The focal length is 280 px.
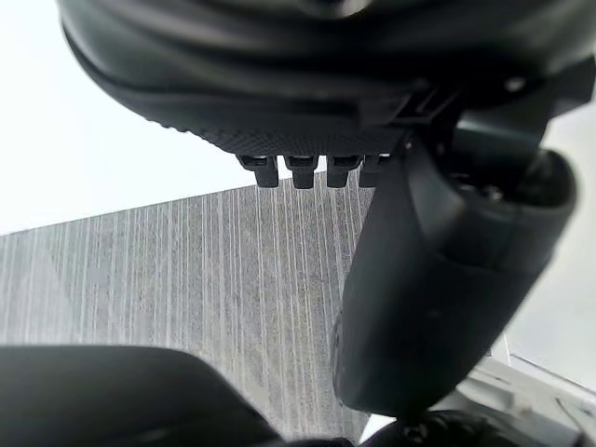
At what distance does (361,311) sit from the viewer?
2.91 inches

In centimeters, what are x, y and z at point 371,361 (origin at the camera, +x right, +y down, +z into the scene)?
(1.7, 3.5, 7.8)

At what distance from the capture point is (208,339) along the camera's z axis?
0.697 m

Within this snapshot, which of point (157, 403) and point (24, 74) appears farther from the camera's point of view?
point (24, 74)

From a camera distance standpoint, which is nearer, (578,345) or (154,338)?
(578,345)

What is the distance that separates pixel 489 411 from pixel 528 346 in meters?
0.365

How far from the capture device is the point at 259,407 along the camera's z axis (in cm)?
63.8

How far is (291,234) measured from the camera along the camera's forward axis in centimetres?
69.3

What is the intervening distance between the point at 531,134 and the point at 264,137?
54 millimetres

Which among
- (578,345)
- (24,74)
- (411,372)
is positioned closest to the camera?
(411,372)

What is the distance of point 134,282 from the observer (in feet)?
2.561

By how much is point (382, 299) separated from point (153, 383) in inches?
1.90

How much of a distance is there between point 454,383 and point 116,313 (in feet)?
3.044

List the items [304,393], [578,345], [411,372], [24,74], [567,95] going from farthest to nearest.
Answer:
[304,393] > [24,74] > [578,345] > [411,372] > [567,95]

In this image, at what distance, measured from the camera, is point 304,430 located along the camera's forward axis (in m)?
0.607

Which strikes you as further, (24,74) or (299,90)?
(24,74)

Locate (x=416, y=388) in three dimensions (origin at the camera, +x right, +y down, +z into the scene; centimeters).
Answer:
(2.9, 4.2, 7.7)

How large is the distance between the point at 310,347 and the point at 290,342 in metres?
0.050

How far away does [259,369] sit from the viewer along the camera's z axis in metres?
0.653

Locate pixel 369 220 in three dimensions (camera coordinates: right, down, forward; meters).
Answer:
(0.015, -0.004, 0.070)

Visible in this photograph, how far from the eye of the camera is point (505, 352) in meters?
0.448

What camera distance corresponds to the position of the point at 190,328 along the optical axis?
0.714m

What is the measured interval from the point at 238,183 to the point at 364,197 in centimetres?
39.1
